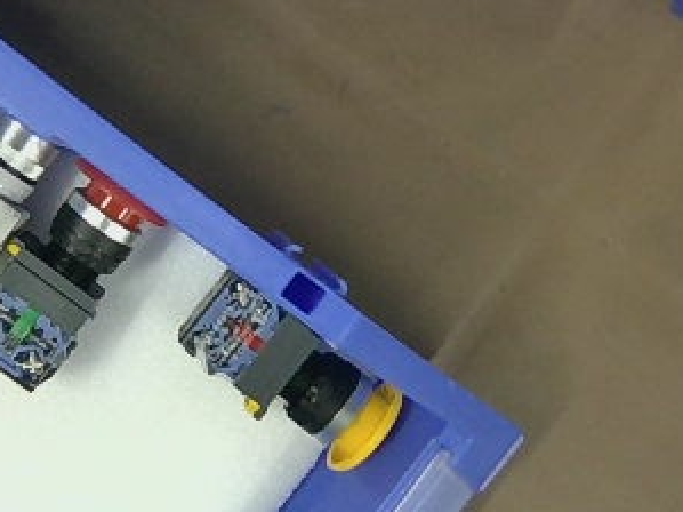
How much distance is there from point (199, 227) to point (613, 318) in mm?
215

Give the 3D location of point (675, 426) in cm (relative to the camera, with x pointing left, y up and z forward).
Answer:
(-13.5, -6.9, 44.6)

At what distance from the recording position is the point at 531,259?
0.433 meters

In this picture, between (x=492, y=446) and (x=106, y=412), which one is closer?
(x=492, y=446)

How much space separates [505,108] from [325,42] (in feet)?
0.251

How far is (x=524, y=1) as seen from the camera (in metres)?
0.422

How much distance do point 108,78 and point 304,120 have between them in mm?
79

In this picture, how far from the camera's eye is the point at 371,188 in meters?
0.422

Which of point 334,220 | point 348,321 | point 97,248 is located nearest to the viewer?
point 348,321

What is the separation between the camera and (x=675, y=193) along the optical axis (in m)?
0.437

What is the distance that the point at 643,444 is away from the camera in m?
0.446

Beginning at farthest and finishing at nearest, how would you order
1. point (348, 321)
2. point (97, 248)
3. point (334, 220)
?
point (334, 220), point (97, 248), point (348, 321)

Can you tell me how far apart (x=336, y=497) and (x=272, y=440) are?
5.1 cm

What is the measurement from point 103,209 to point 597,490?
0.234 m

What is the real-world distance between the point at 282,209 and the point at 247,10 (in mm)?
79

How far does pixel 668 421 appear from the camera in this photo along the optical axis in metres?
0.446

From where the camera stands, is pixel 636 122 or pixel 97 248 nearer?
pixel 97 248

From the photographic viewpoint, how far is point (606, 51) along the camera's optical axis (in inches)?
16.85

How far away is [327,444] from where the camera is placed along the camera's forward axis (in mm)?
409

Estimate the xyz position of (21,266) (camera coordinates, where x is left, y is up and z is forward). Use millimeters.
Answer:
(109, -4, 352)

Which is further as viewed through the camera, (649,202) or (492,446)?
(649,202)

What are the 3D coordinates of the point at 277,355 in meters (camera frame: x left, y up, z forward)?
(0.022, -0.034, 0.361)

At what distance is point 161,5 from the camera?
405mm
